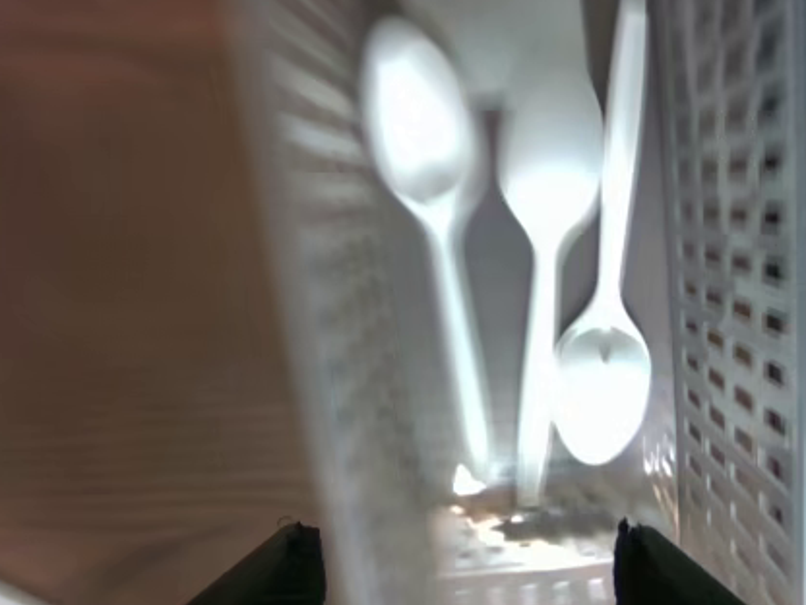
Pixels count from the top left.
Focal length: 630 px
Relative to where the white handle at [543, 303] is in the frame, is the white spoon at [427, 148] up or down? Up.
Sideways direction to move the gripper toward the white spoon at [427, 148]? Left.
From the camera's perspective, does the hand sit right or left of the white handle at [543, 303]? Left.
